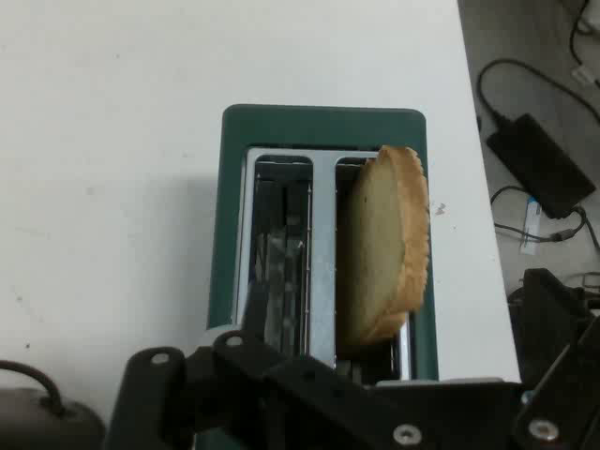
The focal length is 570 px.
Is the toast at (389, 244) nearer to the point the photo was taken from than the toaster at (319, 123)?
yes
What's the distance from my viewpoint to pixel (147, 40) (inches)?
around 22 inches
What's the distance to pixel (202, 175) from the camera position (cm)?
around 51 centimeters
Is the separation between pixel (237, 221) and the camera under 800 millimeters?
yes
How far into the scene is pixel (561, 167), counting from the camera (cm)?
around 114 centimeters
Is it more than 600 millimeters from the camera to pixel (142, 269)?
no
